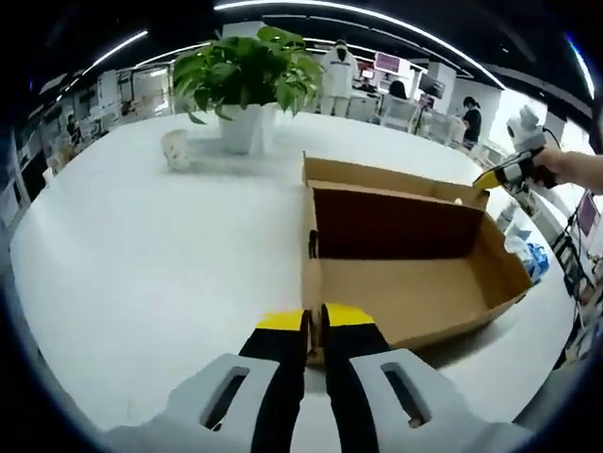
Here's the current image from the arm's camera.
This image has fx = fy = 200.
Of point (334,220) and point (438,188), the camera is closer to point (334,220).
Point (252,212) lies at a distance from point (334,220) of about 14 centimetres.
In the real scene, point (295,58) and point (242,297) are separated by 49 centimetres, point to point.
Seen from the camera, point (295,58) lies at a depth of 35 centimetres.
